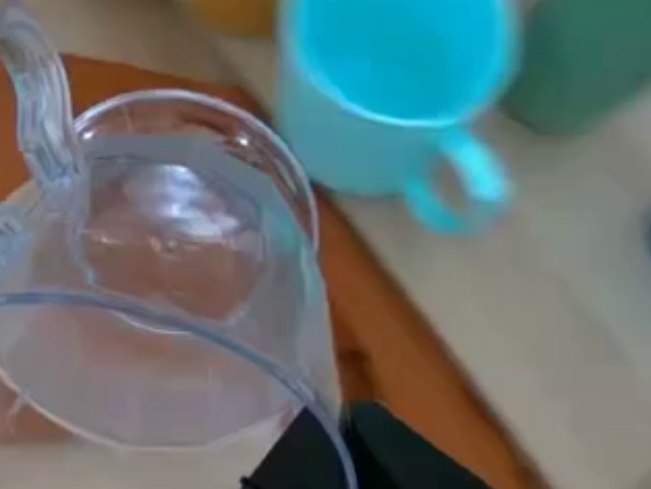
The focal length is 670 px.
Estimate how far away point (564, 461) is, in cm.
33.2
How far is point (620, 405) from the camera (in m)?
0.35
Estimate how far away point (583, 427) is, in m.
0.34
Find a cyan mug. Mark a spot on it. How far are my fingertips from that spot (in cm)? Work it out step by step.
Where the fingertips would meet: at (339, 424), depth ≈ 10.9 cm
Cyan mug: at (399, 11), depth ≈ 27.8 cm
Forward = object depth − fingertip depth = 27.8 − 10.9 = 16.9 cm
Right of the fingertips ≈ 4.2 cm
Down from the fingertips ≈ -14.4 cm
Total distance = √(forward² + right² + down²) = √(16.9² + 4.2² + (-14.4)²) = 22.6 cm
